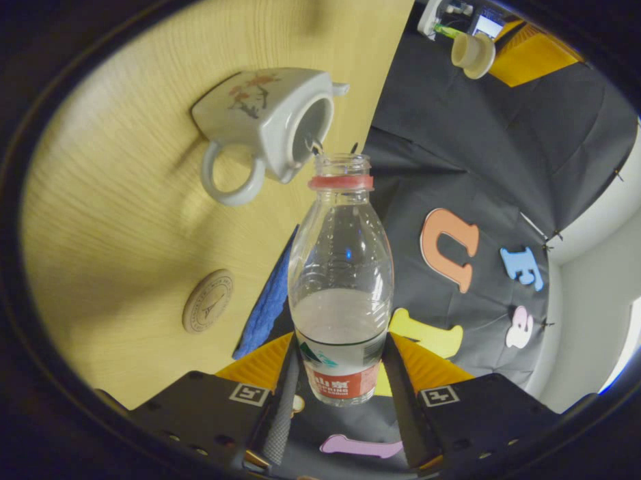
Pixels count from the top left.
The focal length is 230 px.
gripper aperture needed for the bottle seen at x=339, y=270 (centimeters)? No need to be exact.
5 cm
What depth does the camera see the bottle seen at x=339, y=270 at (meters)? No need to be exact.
0.10 m
